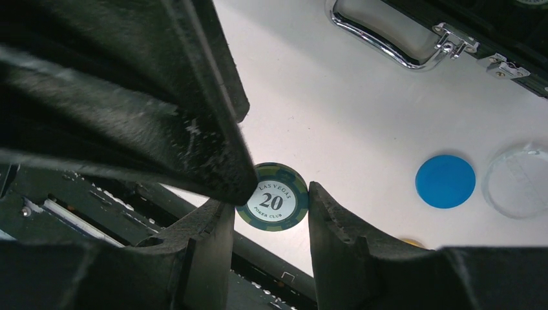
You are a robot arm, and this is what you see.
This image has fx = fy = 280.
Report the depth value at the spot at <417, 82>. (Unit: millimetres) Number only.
244
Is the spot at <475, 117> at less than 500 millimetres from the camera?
Yes
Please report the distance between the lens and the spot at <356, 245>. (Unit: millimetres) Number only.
69
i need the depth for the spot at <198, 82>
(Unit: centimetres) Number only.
7.2
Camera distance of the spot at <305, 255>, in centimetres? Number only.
6.8
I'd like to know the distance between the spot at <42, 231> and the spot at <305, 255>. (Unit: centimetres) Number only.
38.6
